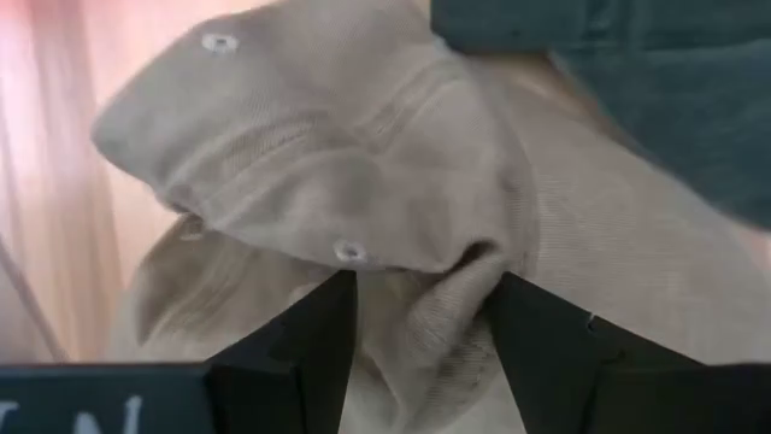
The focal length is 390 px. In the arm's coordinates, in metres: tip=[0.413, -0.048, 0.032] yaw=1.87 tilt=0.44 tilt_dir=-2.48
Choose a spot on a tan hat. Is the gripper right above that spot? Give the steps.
Tan hat: pixel (354, 152)
Spot straight below the gripper: (425, 288)
Gap right in the picture: about -0.020 m
Gap up in the picture: about 0.040 m
Picture right, in the arm's axes = (cos(yaw), sin(yaw)) = (cos(1.87), sin(1.87)) = (-0.295, 0.956)
Picture up, in the arm's axes = (-sin(yaw), cos(yaw)) = (-0.956, -0.295)
Move = gap right * picture right + gap up * picture up = -0.020 * (-0.295, 0.956) + 0.040 * (-0.956, -0.295) = (-0.032, -0.031) m
New position = tip + move = (0.413, -0.048) + (-0.032, -0.031) = (0.381, -0.079) m
Distance to move = sqrt((-0.032)^2 + (-0.031)^2) = 0.045 m
Lined up (within 0.02 m)? 0.045 >= 0.02, so no
